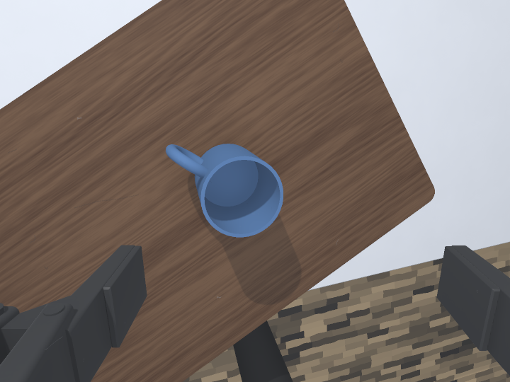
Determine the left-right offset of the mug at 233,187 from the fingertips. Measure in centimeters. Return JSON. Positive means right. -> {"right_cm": -4.1}
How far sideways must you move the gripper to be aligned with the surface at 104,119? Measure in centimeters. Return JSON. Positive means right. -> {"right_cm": -16.0}
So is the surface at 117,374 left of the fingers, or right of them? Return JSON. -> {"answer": "left"}
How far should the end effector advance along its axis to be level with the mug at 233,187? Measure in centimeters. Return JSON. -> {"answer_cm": 24.5}
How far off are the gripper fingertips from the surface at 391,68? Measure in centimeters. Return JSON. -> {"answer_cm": 33.4}
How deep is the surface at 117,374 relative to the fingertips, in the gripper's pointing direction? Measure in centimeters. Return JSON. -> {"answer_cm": 20.6}
